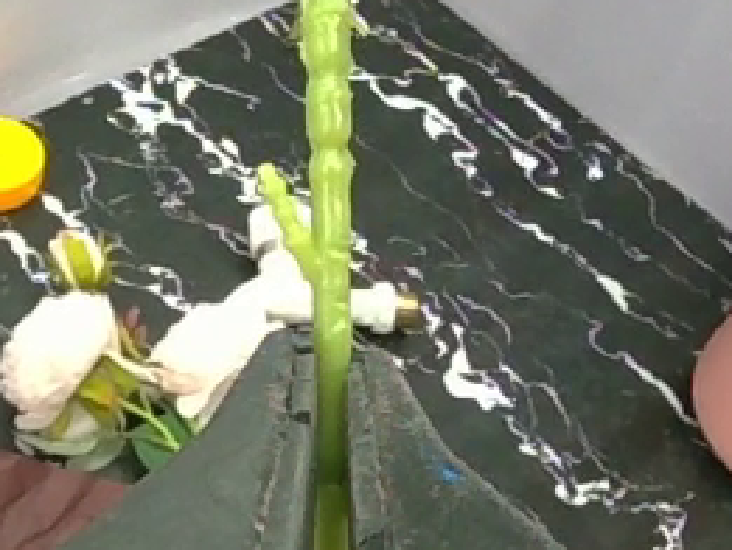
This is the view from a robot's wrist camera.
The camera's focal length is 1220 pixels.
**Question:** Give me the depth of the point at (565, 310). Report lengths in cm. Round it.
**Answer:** 71 centimeters

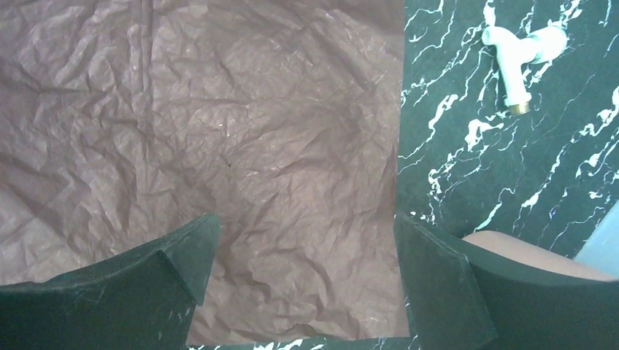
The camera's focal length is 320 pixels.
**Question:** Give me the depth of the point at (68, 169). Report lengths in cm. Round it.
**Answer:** 31 centimeters

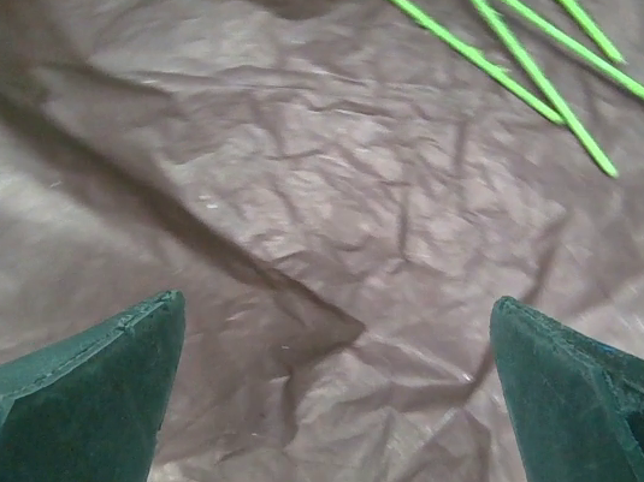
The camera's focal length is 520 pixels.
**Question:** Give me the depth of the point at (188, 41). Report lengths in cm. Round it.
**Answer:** 30 centimeters

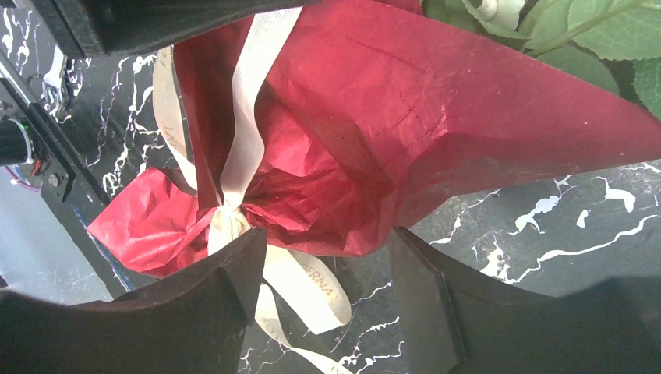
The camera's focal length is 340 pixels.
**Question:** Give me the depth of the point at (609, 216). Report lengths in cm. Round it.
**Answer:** 18 centimeters

